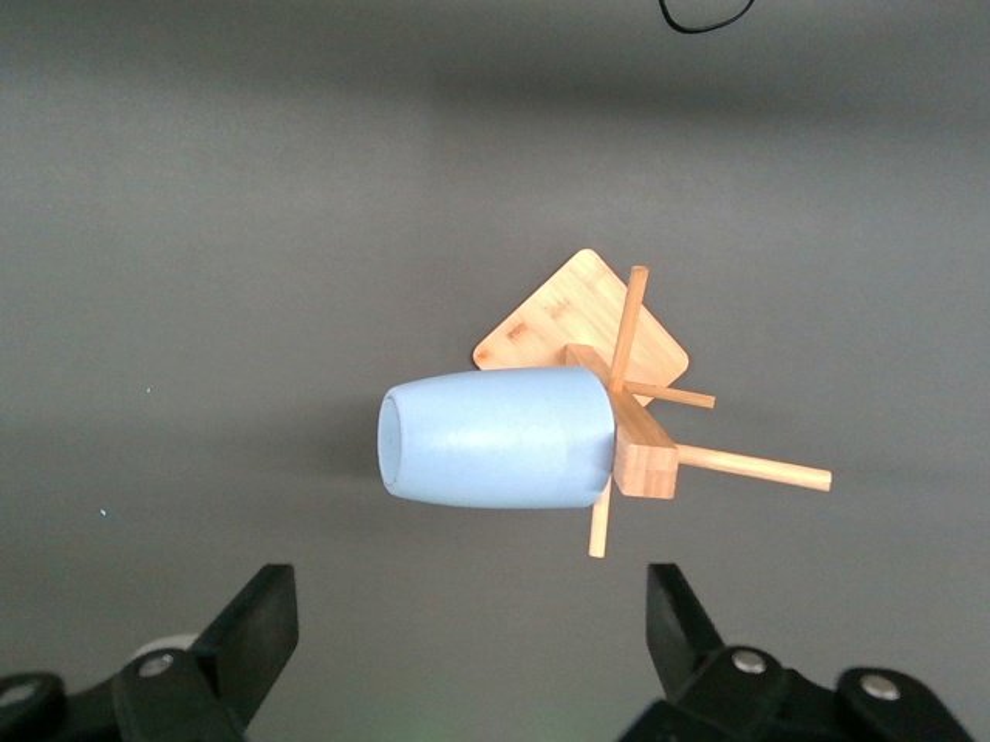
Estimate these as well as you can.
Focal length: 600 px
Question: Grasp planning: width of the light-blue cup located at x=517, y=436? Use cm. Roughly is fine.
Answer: 7

